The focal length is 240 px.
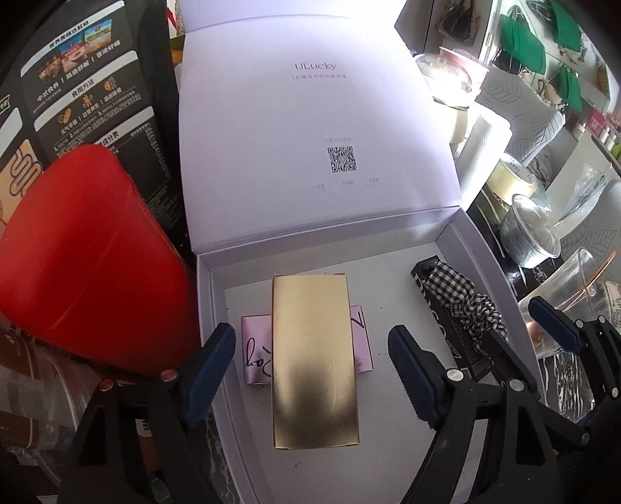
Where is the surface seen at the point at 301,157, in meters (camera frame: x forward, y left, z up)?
(0.149, 0.005, 0.071)

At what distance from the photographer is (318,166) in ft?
0.497

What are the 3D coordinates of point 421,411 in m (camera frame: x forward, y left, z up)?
(0.068, -0.041, -0.055)

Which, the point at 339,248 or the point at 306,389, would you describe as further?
the point at 339,248

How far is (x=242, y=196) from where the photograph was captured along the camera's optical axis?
14.5 centimetres

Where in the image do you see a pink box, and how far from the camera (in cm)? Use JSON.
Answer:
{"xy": [253, 352], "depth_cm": 15.1}

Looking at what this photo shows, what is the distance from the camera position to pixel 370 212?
0.527 feet

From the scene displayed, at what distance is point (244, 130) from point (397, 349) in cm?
16.2

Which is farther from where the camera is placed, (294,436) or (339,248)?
(339,248)

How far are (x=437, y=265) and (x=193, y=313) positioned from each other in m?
0.179

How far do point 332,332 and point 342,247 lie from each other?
7.9cm

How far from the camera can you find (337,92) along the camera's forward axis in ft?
0.488

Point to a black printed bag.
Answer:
(89, 97)

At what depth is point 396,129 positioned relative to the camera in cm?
15.9

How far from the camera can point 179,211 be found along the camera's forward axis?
19.2 cm

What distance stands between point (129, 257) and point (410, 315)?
19.8cm

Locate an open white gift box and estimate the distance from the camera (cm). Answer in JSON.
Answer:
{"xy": [206, 295], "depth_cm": 13.9}

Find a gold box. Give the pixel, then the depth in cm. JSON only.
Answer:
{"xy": [314, 361], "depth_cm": 11.5}

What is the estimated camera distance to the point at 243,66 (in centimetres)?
13.5

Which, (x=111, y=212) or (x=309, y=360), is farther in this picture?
(x=309, y=360)

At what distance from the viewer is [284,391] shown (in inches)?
4.22

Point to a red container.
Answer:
(85, 251)
